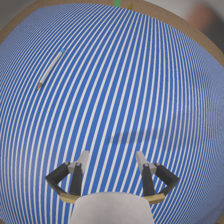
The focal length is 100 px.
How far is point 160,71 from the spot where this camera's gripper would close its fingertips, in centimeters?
21.7

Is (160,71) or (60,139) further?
(160,71)

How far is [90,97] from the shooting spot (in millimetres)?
191

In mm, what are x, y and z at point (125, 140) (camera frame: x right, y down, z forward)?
(25, 51, 182)

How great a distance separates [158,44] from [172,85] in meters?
0.14

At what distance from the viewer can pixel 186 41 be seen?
0.29 meters

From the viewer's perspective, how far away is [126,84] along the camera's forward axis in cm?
20.5

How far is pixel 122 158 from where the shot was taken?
6.86 inches

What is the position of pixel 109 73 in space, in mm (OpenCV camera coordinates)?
(-6, -81, 206)

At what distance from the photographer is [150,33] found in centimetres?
25.8

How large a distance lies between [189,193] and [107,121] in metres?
0.31

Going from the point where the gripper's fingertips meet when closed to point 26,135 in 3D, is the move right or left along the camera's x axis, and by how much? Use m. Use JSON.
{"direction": "left", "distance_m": 0.177}

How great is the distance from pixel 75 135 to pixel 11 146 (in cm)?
16.9

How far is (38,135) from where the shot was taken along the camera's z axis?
164mm

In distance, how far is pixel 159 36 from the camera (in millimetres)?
262

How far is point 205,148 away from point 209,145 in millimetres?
21

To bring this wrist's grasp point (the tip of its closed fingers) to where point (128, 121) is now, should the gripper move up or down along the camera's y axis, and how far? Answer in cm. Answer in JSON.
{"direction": "up", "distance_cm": 4.2}

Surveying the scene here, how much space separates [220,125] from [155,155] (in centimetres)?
31.2

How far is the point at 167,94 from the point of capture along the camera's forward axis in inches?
8.36

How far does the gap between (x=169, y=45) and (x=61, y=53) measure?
32.1cm

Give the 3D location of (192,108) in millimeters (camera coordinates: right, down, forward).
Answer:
(208, -10, 215)

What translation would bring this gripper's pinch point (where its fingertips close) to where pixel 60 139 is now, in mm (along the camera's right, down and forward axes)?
(-95, -11, 30)

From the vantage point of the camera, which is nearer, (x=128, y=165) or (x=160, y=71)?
(x=128, y=165)

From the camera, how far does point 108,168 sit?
0.550ft
